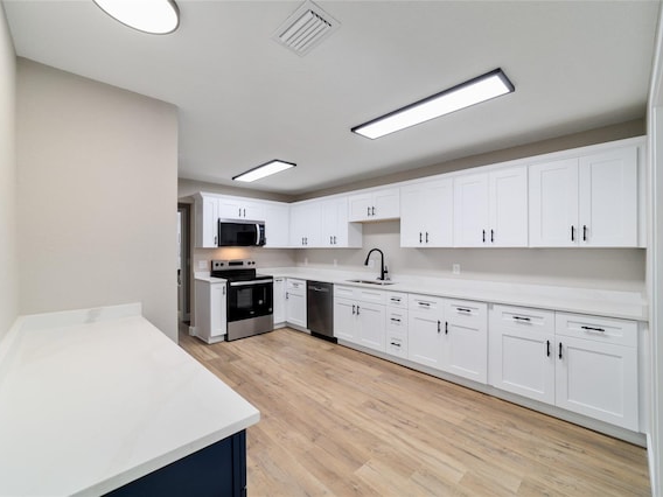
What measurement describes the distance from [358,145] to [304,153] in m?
0.70

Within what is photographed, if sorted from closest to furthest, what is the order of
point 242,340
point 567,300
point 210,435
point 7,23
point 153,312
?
point 210,435
point 7,23
point 153,312
point 567,300
point 242,340

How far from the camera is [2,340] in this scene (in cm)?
141

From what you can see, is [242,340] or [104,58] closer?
[104,58]

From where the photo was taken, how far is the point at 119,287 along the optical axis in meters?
2.15

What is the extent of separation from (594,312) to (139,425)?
9.36 feet

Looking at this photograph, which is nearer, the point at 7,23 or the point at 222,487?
the point at 222,487

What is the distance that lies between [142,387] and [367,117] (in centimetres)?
243

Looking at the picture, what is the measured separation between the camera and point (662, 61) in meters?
1.35

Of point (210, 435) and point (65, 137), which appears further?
point (65, 137)

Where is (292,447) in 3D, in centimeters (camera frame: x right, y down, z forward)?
(-27, 141, 212)

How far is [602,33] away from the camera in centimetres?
151

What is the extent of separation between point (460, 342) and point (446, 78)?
2.38 m

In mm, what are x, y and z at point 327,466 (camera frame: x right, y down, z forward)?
(-20, 1414, 1935)

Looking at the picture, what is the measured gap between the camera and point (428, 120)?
2589 millimetres

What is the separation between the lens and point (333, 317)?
4.38 meters

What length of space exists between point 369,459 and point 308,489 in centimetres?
45

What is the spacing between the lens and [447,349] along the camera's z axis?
3060 mm

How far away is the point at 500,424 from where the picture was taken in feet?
7.61

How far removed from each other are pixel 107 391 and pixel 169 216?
1.58 m

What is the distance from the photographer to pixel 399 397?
277 centimetres

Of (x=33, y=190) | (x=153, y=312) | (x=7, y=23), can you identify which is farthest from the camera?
(x=153, y=312)

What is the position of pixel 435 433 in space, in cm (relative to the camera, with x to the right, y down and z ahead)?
(80, 140, 222)
